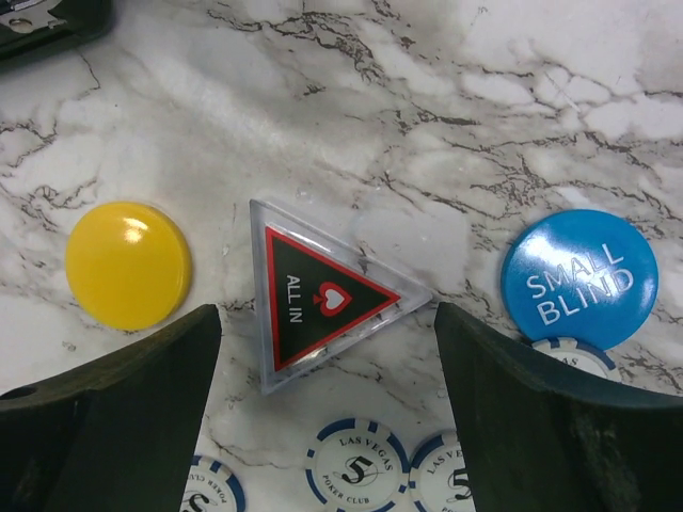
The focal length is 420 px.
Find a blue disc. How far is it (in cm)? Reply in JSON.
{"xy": [580, 280], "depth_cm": 14.1}
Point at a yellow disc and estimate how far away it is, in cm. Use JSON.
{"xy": [129, 260], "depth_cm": 16.0}
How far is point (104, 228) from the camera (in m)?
0.159
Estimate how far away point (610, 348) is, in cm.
14.7
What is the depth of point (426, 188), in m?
0.149
